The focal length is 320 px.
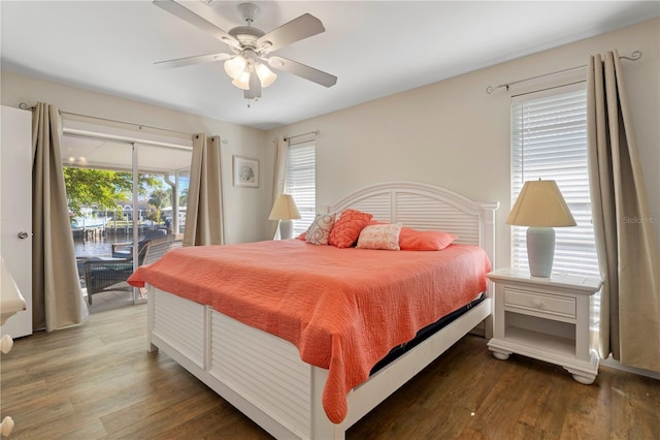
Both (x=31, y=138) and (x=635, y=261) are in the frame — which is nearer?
(x=635, y=261)

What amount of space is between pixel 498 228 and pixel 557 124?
0.95 metres

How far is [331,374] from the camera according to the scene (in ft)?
4.06

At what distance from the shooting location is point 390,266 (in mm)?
1854

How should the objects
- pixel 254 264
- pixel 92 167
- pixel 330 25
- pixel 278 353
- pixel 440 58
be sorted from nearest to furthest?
pixel 278 353, pixel 254 264, pixel 330 25, pixel 440 58, pixel 92 167

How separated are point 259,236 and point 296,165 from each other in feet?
4.20

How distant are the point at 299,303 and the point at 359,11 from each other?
1.90 metres

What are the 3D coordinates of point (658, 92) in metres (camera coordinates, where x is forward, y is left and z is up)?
(2.21, -2.24, 0.87)

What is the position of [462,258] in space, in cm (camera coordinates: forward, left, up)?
(240, -98, -29)

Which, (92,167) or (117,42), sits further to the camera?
(92,167)

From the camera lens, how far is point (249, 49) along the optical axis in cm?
209

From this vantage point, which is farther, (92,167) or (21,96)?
(92,167)

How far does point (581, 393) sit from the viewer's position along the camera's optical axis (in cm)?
201

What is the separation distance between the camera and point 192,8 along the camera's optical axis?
2059 mm

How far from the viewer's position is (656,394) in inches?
78.4

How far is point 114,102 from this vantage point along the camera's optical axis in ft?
11.9

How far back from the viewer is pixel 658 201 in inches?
86.5

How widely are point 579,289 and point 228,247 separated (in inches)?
101

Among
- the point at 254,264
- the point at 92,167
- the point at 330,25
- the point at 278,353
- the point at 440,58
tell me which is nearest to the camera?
the point at 278,353

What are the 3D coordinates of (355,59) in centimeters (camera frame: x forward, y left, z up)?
(280, -22, 139)

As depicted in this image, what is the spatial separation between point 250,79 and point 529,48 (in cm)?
223

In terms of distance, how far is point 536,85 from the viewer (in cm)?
268

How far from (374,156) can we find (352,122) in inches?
22.7
